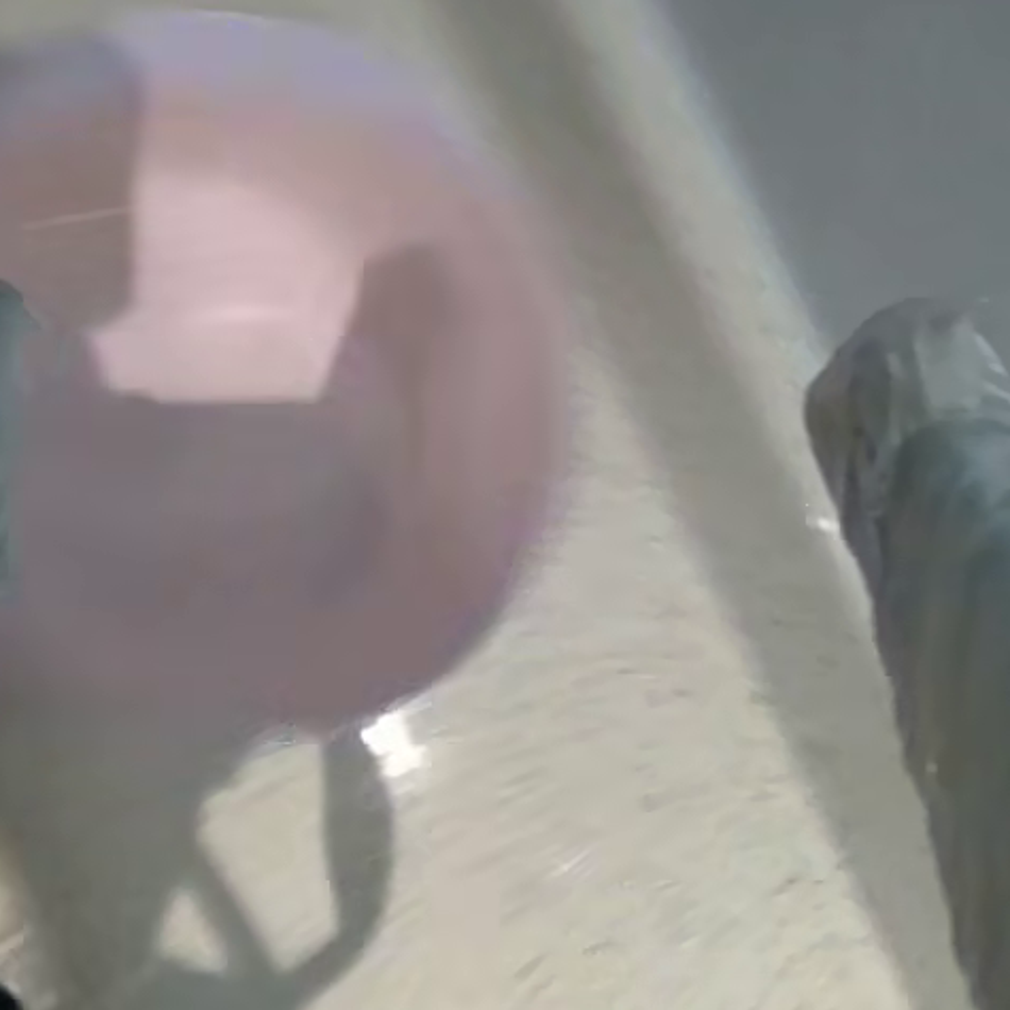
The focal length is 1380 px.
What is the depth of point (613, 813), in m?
0.280
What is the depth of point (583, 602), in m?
0.286
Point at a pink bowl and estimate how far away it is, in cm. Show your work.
Location: (262, 243)
Edges: (151, 15), (328, 723)
Apparent size = √((328 − 151)² + (723 − 15)²) = 730 px
Physical size ≈ 14.5 cm
Depth = focal length × physical size / apparent size = 1380 × 14.5 / 730 = 27.4 cm
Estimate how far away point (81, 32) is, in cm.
27.3
